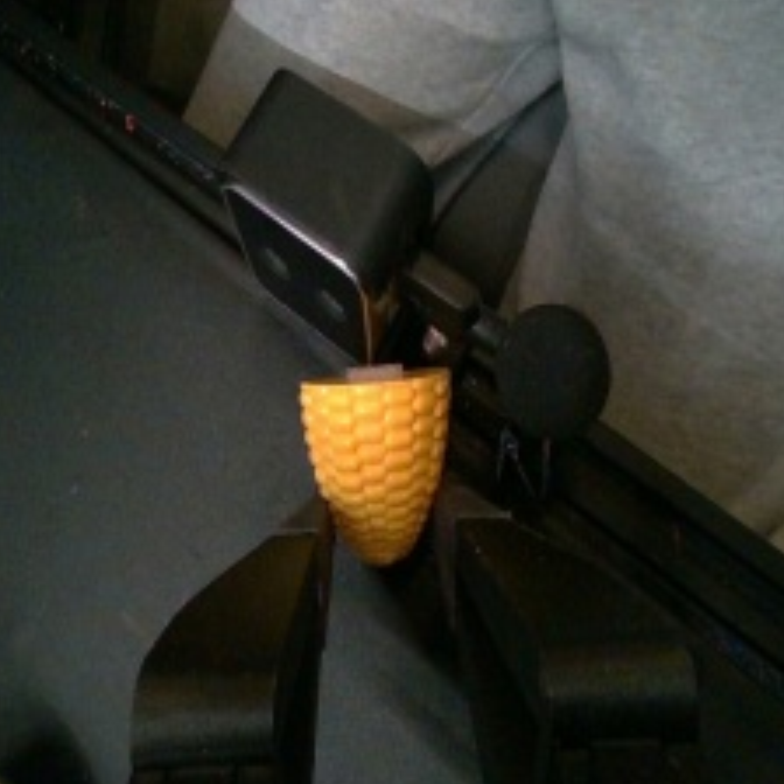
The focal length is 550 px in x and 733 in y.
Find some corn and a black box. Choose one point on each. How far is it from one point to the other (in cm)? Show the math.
Corn: at (369, 460), depth ≈ 12.1 cm
Black box: at (341, 180), depth ≈ 12.1 cm
Offset in the image plane ≈ 4.7 cm
Depth offset = 12.1 - 12.1 = 0.0 cm
Straight-line distance = sqrt(offset in the image plane^2 + depth offset^2) = sqrt(4.7^2 + 0.0^2) = 4.7 cm
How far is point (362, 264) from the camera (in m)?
0.118
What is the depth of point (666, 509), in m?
0.150
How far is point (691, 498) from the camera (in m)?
0.148
